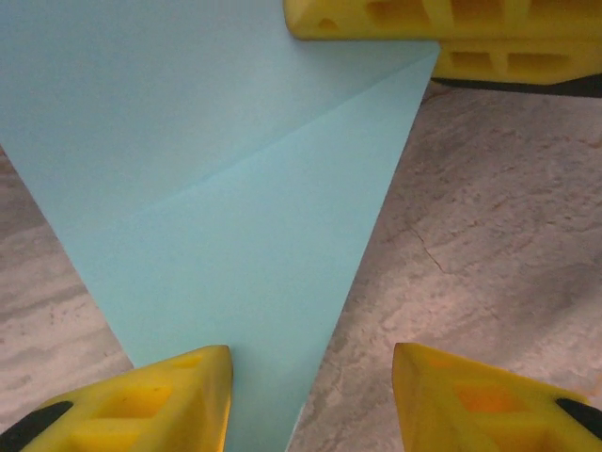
distance pixel 438,45 and the light-blue paper at 235,235
Report lengths in cm. 6.1 centimetres
What's the extra depth of pixel 263,236 beyond pixel 186,431? Report lengths in cm. 2.8 centimetres
Judging by depth only, is the light-blue paper at 235,235 nearer to the viewer than the table at 489,235? Yes
What is the depth value of pixel 274,123? Report lengths in cm. 8.7 centimetres
Of pixel 438,45 and pixel 437,210, which is a longer way from the camera? Pixel 437,210
